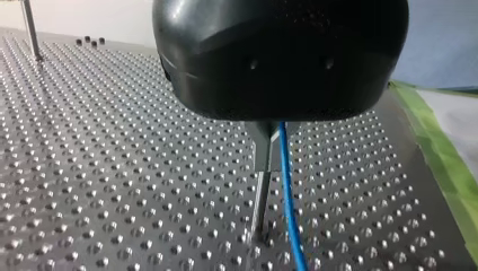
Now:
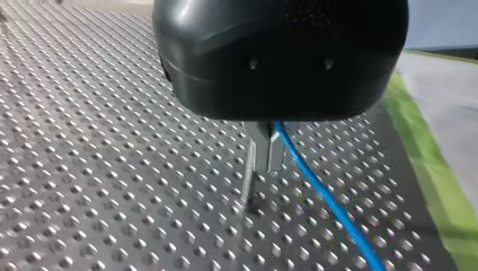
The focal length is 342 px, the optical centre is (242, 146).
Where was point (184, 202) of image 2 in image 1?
[188, 228]
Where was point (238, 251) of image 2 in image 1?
out of view
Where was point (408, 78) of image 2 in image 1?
[441, 116]
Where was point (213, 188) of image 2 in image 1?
[221, 214]
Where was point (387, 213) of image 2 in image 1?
[415, 250]
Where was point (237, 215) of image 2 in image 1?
[244, 243]
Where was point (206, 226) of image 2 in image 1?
[209, 253]
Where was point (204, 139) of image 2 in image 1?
[217, 167]
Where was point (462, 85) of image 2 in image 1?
out of view
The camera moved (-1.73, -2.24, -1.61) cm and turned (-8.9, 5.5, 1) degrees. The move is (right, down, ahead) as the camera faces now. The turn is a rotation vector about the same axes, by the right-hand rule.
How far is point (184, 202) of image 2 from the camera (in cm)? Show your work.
Match in image 1: (188, 228)
Lens distortion: small
Corrected for the turn = (188, 228) rotated by (8.9, -5.5, -1) degrees = (156, 176)
Parallax in x = 156 - 184 = -28 px
Pixels from centre = 156 - 242 = -86 px
Depth = (focal length × move right - pixels from centre × move ahead) / parallax = (342 × (-1.73) - (-86) × (-1.61)) / (-28) = (-591.66 - 138.46) / (-28) = -730.12 / (-28) = 26.1 cm
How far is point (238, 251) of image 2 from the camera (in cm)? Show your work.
Match in image 1: out of view, so can't triangulate
Estimated depth ≈ 23.4 cm
